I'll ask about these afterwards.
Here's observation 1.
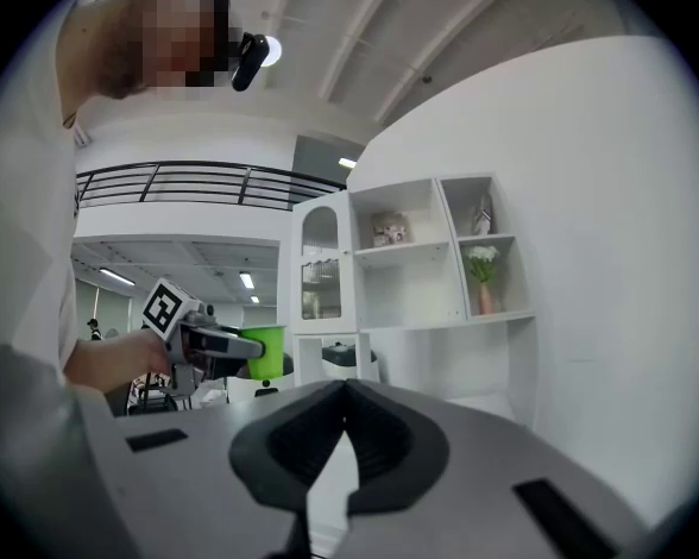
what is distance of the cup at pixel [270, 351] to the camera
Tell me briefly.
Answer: Somewhere near 22.2 cm.
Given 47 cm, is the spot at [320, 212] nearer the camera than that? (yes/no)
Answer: No
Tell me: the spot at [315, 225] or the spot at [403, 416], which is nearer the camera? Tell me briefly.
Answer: That would be the spot at [403, 416].
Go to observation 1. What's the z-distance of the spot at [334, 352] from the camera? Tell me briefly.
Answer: The depth is 151.7 cm.
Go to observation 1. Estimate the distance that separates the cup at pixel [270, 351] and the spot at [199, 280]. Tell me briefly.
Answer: My estimate is 471.1 cm.
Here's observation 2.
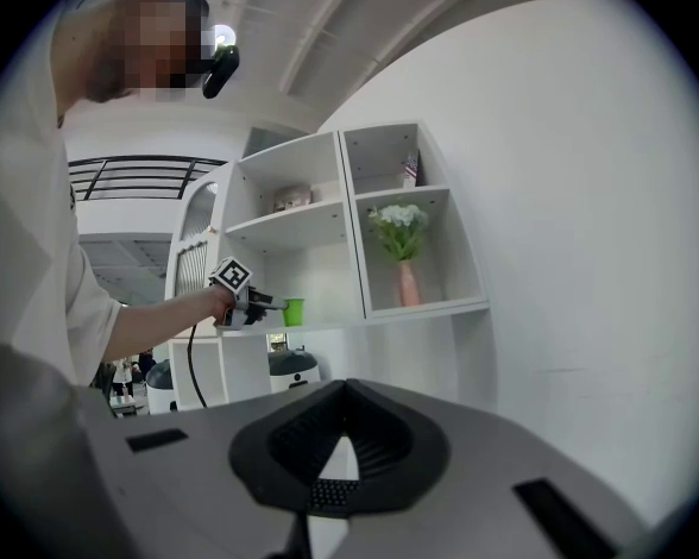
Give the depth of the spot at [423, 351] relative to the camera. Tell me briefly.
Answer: 72.9 cm.
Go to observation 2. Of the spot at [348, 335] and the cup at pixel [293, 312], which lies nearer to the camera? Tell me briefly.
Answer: The cup at pixel [293, 312] is nearer the lens.
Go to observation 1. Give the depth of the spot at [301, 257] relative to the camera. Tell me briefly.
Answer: That's 80.3 cm.
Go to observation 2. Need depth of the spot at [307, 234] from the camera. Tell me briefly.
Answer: It's about 60.1 cm away.
